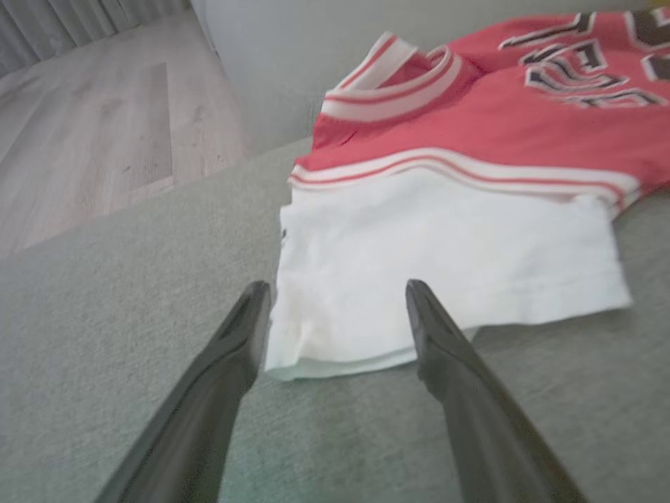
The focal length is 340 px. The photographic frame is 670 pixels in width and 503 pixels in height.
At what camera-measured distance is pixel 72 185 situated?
1070mm

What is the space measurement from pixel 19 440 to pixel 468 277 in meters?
0.182

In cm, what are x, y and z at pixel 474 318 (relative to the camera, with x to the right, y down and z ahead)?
(4.5, 2.2, 11.0)

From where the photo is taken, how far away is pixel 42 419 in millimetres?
128

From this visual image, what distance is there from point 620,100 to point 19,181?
1613 mm

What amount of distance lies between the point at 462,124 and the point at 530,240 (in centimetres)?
9.8

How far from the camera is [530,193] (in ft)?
0.459

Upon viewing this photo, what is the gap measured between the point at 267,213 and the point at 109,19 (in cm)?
339.6

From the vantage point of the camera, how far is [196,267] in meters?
0.167

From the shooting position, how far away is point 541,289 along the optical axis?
0.111 meters

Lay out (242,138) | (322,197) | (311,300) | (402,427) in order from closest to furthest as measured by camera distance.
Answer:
(402,427) < (311,300) < (322,197) < (242,138)

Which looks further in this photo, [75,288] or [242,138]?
[242,138]

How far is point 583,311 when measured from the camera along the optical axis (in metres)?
0.104

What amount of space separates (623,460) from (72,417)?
18.1 centimetres

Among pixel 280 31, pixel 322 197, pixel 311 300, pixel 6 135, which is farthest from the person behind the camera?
pixel 6 135

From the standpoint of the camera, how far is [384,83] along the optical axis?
0.717ft

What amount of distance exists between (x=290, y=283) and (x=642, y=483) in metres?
0.121

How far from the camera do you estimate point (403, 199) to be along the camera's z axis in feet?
0.513

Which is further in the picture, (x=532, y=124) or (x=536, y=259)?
(x=532, y=124)

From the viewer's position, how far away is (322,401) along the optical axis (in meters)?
0.108

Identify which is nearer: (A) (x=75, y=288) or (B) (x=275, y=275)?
(B) (x=275, y=275)

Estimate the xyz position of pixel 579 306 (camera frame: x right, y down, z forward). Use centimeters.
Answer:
(7.8, 1.7, 10.5)

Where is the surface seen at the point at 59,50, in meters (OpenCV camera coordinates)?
(-2.094, -1.531, 2.569)
